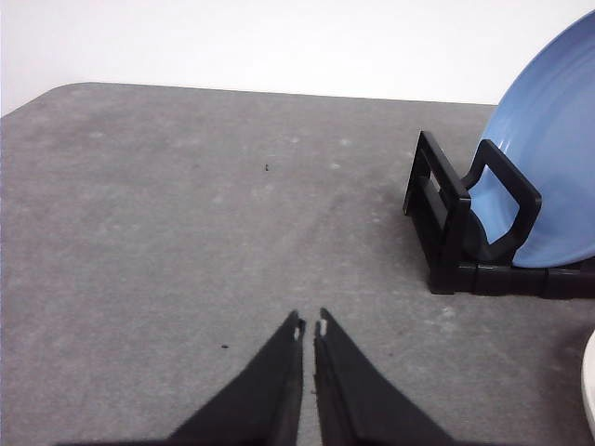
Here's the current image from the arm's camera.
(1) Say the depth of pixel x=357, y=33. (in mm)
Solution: roughly 657 millimetres
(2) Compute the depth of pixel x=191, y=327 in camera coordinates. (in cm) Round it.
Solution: roughly 27 centimetres
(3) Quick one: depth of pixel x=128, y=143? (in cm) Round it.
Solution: roughly 50 centimetres
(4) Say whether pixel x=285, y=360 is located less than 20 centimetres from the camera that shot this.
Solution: yes
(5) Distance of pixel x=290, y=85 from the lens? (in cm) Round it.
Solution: roughly 70 centimetres
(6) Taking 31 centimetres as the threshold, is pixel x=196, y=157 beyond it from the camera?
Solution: yes
